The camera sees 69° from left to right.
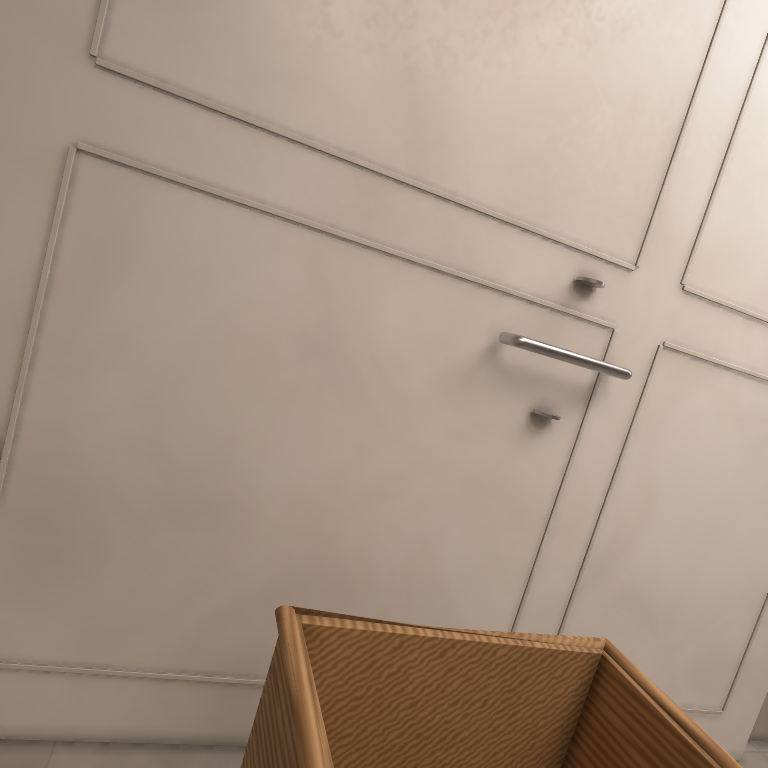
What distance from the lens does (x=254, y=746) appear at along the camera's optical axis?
0.78 metres

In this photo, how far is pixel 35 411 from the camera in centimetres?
106.1

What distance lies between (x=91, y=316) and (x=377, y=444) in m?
0.64

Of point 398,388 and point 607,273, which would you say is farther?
point 607,273

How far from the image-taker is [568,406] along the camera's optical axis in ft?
4.56

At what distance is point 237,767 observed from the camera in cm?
126.2

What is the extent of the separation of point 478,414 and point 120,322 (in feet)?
2.62

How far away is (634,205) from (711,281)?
314mm

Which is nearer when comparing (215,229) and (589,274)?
(215,229)

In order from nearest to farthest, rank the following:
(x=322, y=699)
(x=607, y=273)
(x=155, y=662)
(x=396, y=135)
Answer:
1. (x=322, y=699)
2. (x=396, y=135)
3. (x=155, y=662)
4. (x=607, y=273)

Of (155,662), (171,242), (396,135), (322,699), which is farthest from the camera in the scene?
(155,662)

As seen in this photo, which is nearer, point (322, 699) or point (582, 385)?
point (322, 699)

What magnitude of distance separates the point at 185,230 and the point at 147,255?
0.09m

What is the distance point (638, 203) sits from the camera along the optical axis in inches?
52.57

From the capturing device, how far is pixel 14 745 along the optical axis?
1159 millimetres

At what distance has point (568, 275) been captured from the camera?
132.0 cm

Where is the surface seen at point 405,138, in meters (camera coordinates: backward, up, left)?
(-1.155, 0.510, -0.045)

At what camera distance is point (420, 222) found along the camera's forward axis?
3.928 feet

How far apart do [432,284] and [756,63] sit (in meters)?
0.98

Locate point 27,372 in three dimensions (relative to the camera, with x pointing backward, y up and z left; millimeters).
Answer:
(-1044, 22, 669)

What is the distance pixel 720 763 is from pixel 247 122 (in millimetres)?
1273

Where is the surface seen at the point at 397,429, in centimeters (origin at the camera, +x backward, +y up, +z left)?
(-127.5, -10.4, -3.1)

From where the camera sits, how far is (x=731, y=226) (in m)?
1.42
